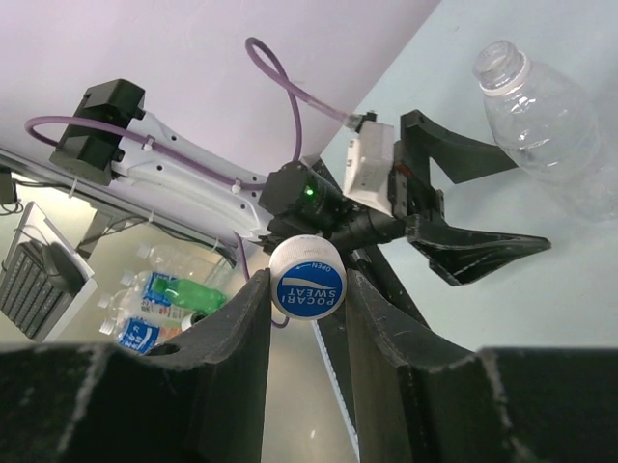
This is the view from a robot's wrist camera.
> Please tell me the depth of pixel (420, 313) as seen from the camera.
About 18.1 inches
> What depth would a depth sensor at the camera report for pixel (445, 367)?
About 1.6 inches
> distance from camera to pixel (409, 359)?
About 2.5 inches
> Can you tell me whether pixel (344, 206) or pixel (383, 247) is closer to the camera?
Pixel (344, 206)
> Depth reading at pixel (121, 284)?
About 33.4 inches
> Tell me the distance between the camera and pixel (129, 214).
About 31.8 inches
